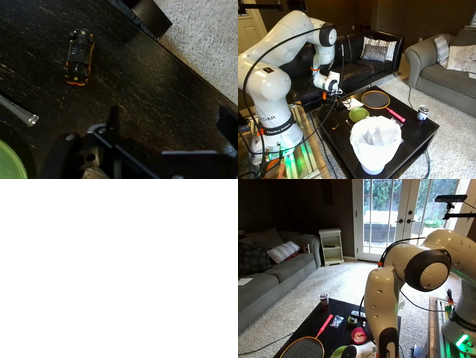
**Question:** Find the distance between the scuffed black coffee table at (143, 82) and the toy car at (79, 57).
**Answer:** about 96 millimetres

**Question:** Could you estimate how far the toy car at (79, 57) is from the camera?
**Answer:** about 241 millimetres

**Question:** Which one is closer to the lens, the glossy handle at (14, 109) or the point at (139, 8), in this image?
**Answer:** the glossy handle at (14, 109)

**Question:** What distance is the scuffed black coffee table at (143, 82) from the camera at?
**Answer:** about 269 millimetres

